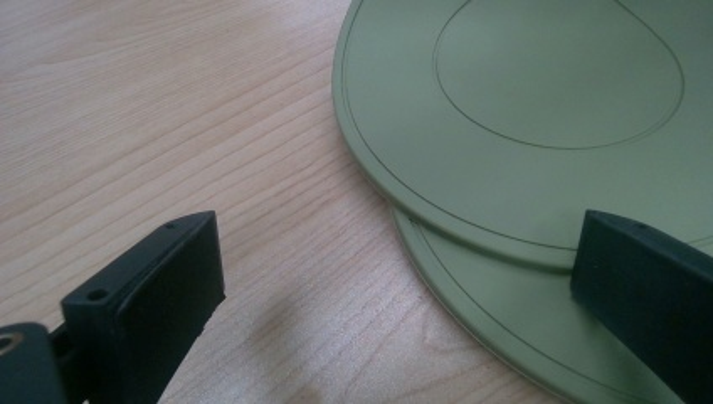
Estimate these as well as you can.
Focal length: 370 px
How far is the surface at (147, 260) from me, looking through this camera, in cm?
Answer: 6.4cm
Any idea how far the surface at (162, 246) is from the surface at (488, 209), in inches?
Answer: 3.4in
